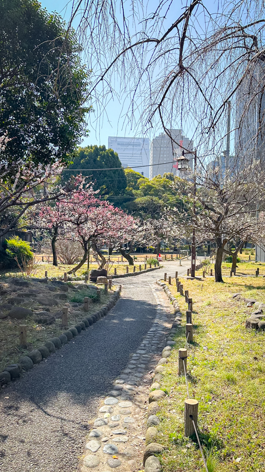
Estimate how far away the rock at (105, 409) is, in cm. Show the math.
Endpoints: (99, 409), (113, 410)
True size ~ 15.9 cm
Apparent size = sqrt((113 - 99)**2 + (410 - 409)**2) = 14 px
Focal length ~ 330 px
Depth = focal length * true size / apparent size = 330 * 15.9 / 14 = 374.8 cm
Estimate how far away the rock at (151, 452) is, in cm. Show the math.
Endpoints: (143, 463), (163, 447)
True size ~ 20.8 cm
Apparent size = sqrt((163 - 143)**2 + (463 - 447)**2) = 26 px
Depth = focal length * true size / apparent size = 330 * 20.8 / 26 = 264.0 cm
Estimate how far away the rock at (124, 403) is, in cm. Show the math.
Endpoints: (118, 404), (132, 403)
True size ~ 16.6 cm
Apparent size = sqrt((132 - 118)**2 + (404 - 403)**2) = 14 px
Depth = focal length * true size / apparent size = 330 * 16.6 / 14 = 391.3 cm
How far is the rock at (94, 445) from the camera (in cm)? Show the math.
Endpoints: (85, 445), (101, 445)
True size ~ 14.2 cm
Apparent size = 101 - 85 = 16 px
Depth = focal length * true size / apparent size = 330 * 14.2 / 16 = 292.9 cm
